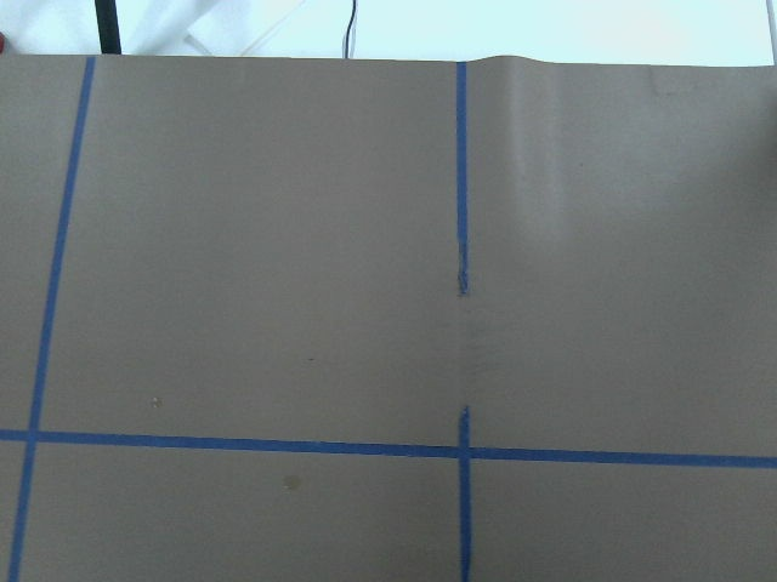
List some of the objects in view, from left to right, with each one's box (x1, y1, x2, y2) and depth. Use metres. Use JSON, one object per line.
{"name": "blue tape strip", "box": [0, 429, 28, 441], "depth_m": 0.525}
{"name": "black pole", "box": [95, 0, 121, 55], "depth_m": 0.662}
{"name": "blue tape strip", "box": [456, 62, 469, 296], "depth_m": 0.585}
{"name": "blue tape strip", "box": [459, 407, 472, 582], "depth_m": 0.514}

